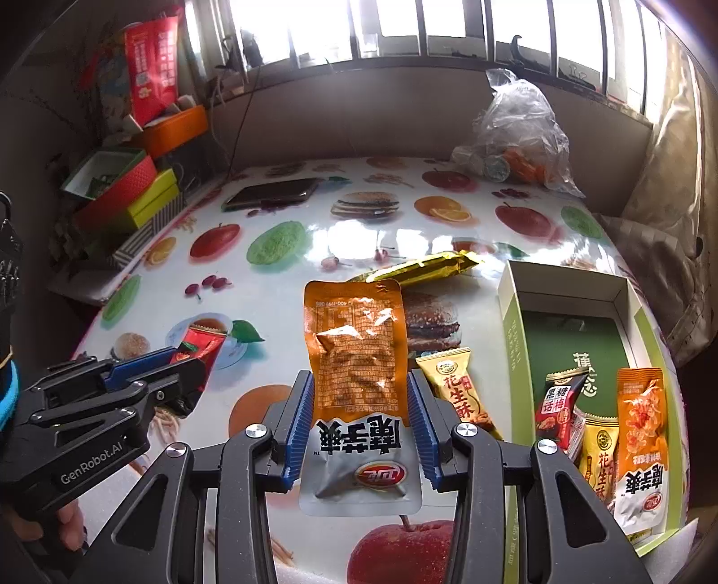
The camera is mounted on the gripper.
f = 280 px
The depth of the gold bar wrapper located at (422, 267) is 23.6 centimetres.
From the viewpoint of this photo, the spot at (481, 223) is 31.3 centimetres away.
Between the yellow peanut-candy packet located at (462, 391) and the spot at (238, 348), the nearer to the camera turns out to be the yellow peanut-candy packet located at (462, 391).
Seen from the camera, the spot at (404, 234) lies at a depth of 30.9 centimetres.
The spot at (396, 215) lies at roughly 33.9 centimetres from the camera.
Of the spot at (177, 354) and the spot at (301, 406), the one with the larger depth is the spot at (177, 354).
